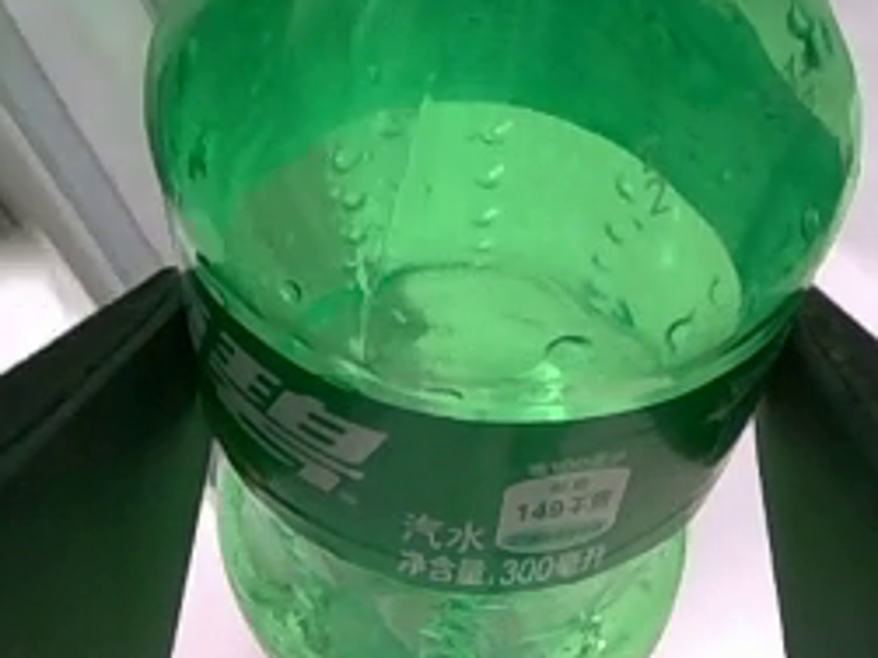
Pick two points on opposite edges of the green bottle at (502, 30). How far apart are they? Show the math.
Physical size ≈ 5.3 cm
Opposite edges: (157, 36), (835, 25)
Size in the image = sqrt((835 - 157)^2 + (36 - 25)^2) = 678 px
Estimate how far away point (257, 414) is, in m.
0.112
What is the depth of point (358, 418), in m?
0.106
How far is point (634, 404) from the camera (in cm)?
10.5
